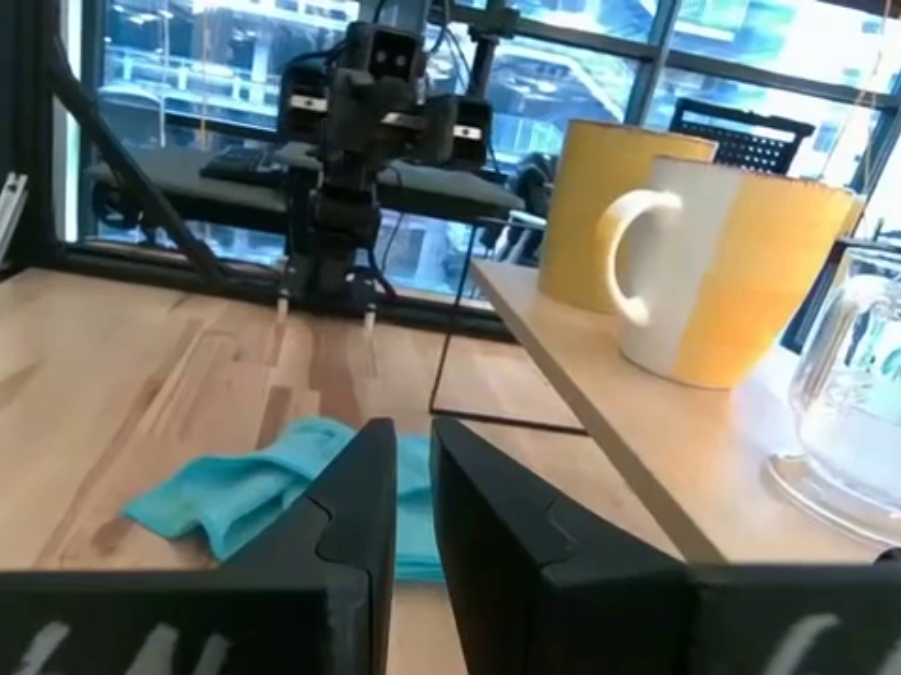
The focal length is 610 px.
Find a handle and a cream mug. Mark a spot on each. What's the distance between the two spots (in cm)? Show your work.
Handle: pixel (641, 203), depth: about 27.3 cm
Cream mug: pixel (740, 225), depth: about 26.2 cm
Gap in the image plane: about 4.0 cm
Depth gap = 27.3 - 26.2 = 1.1 cm
Straight-line distance = sqrt(gap in the image plane^2 + depth gap^2) = sqrt(4.0^2 + 1.1^2) = 4.1 cm
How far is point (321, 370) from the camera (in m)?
0.606
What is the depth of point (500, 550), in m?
0.069
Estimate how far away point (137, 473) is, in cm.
39.7
